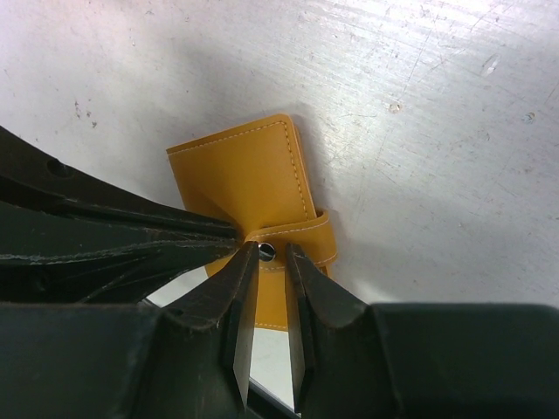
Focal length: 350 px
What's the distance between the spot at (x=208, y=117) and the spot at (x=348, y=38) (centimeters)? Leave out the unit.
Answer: 7.9
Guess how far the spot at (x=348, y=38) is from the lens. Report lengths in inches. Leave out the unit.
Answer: 5.1
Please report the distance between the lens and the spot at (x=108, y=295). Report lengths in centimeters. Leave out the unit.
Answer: 14.8
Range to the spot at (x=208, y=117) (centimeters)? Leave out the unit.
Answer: 17.5
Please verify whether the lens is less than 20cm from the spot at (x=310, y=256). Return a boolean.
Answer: true
